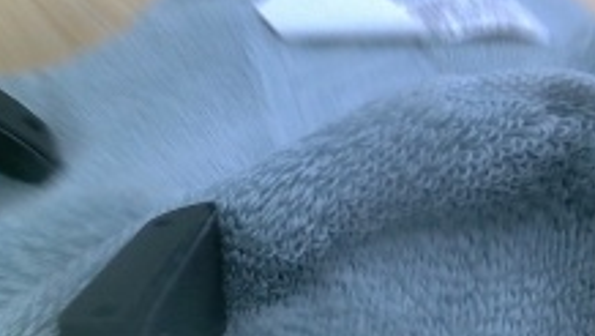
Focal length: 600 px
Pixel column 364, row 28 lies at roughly 18.6 centimetres from the camera.
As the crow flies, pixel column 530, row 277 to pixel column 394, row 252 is 2.2 centimetres.
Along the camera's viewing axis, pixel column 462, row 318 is 8.9 centimetres out.
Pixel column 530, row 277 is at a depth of 8.9 centimetres.
